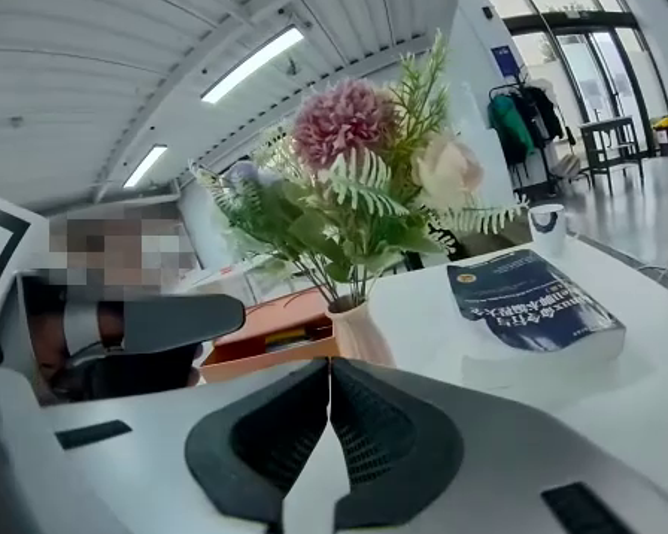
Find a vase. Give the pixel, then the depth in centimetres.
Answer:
(363, 325), 20.8 cm
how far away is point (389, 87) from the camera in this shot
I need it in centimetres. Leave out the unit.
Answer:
9.4
